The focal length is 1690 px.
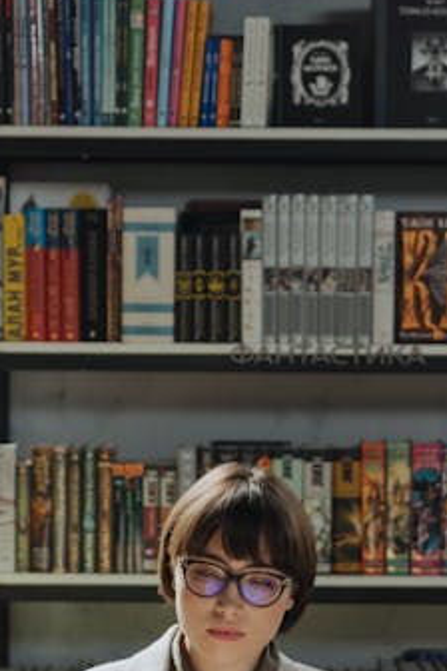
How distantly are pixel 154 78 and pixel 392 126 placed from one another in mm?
442

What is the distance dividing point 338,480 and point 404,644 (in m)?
0.45

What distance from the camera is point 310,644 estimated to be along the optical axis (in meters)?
3.35

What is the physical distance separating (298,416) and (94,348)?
19.7 inches

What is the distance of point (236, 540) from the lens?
1.87 meters

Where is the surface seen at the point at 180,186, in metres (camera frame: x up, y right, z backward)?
(0.29, -0.08, -3.36)

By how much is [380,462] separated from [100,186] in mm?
738

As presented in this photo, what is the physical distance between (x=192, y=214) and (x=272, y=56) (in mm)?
326

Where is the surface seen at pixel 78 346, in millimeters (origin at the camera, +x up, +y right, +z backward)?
(-20, -262, -3085)

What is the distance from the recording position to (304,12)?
10.9ft

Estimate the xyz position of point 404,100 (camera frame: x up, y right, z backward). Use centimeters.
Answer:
(43, 33, -309)

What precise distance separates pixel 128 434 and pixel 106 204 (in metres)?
0.50

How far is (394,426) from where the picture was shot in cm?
336

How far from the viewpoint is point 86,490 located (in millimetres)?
3142

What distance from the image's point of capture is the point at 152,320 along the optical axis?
10.2ft

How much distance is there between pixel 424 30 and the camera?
3094 millimetres

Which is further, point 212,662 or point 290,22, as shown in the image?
point 290,22

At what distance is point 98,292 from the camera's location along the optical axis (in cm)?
312

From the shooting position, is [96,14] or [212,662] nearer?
[212,662]

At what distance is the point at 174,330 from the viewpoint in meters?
3.11
